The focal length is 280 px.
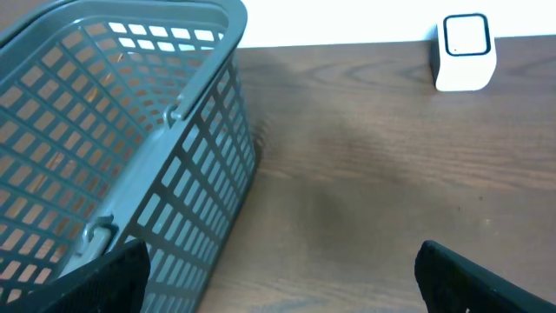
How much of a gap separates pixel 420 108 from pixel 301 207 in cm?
28.8

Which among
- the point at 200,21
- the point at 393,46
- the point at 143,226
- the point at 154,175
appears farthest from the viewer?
the point at 393,46

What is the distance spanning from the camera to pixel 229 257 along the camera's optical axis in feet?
1.427

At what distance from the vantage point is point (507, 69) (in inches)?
20.84

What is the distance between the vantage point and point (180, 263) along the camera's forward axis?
0.999 feet

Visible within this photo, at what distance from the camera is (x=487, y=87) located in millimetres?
516

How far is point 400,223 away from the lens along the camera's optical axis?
419 mm

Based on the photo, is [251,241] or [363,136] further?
[363,136]

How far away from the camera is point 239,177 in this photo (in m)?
0.407

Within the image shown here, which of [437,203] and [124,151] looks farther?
[124,151]

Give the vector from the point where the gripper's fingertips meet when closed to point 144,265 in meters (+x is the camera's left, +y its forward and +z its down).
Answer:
(0.047, 0.004, 0.005)

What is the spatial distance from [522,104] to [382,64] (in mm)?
253

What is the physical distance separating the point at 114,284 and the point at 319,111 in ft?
1.654

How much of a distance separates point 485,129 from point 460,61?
124 mm

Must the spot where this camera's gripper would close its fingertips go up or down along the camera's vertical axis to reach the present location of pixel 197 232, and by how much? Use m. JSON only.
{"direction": "down", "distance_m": 0.053}

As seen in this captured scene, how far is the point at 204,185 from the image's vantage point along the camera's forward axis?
1.004 ft

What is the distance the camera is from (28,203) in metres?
0.376

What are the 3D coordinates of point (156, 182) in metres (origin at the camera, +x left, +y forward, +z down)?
(0.089, 0.202, 0.018)

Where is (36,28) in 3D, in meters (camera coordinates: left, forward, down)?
(0.302, 0.347, -0.159)

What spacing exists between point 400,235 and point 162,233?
325mm

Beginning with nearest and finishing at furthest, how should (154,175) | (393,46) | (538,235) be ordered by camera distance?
(154,175) → (538,235) → (393,46)

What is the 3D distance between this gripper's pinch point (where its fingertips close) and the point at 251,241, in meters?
0.364

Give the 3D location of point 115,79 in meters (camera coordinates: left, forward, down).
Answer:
(0.265, 0.451, -0.124)

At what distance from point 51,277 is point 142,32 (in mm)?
386

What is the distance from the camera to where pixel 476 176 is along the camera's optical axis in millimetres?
435

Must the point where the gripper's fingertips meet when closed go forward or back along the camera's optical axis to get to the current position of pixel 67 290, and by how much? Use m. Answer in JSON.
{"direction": "back", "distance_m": 0.033}

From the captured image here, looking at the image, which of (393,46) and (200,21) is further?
(393,46)
